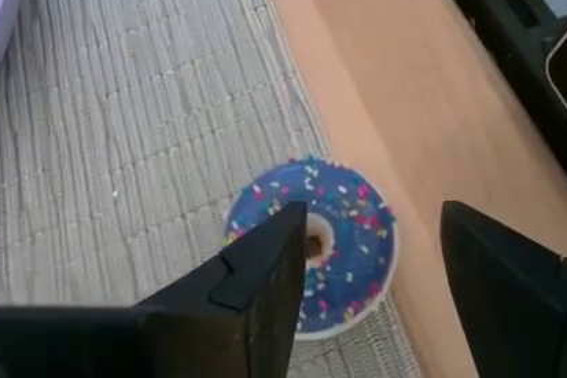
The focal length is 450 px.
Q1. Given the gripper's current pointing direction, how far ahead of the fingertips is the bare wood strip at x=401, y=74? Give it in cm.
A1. 6.7 cm

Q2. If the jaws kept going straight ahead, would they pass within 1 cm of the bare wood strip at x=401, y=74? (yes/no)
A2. No

